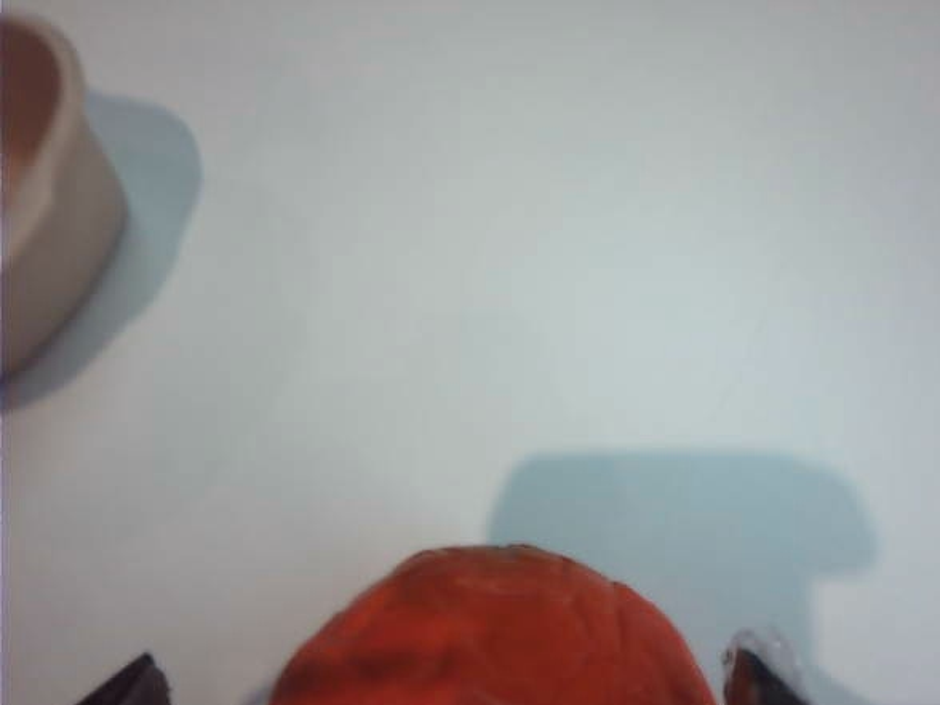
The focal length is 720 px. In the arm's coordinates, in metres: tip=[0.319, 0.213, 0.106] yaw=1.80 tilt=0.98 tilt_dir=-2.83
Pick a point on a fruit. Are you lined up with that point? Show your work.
Fruit: at (497, 662)
Going straight down, the gripper lands at: (452, 664)
Error right in the image ≈ 0.006 m
Error up in the image ≈ 0.001 m
Image right, in the arm's axes = (cos(yaw), sin(yaw)) = (cos(1.80), sin(1.80)) = (-0.227, 0.974)
Image up, in the arm's axes = (-sin(yaw), cos(yaw)) = (-0.974, -0.227)
Move = error right * image right + error up * image up = 0.006 * (-0.227, 0.974) + 0.001 * (-0.974, -0.227) = (-0.002, 0.006) m
Goal = tip + move = (0.319, 0.213) + (-0.002, 0.006) = (0.317, 0.219) m
Distance to move = sqrt((-0.002)^2 + 0.006^2) = 0.006 m
Lined up (within 0.02 m)? 0.006 < 0.02, so yes
